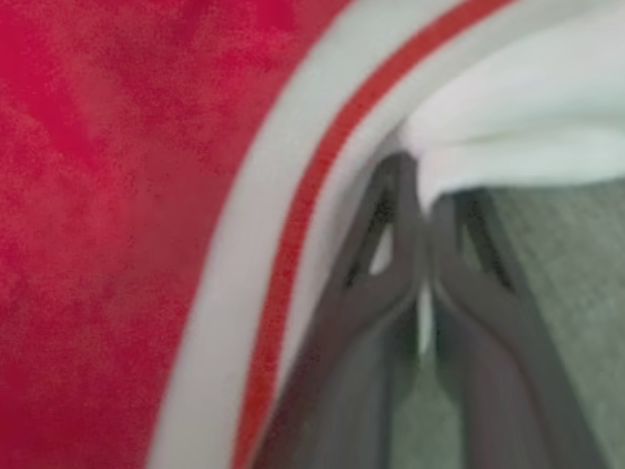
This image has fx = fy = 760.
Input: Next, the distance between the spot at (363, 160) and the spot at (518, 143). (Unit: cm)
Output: 2.0 cm
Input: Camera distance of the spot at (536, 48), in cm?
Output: 9.2 cm
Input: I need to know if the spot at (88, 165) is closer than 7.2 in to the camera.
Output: yes
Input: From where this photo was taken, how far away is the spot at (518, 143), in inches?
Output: 3.7 in
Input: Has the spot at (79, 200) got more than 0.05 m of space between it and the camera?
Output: yes
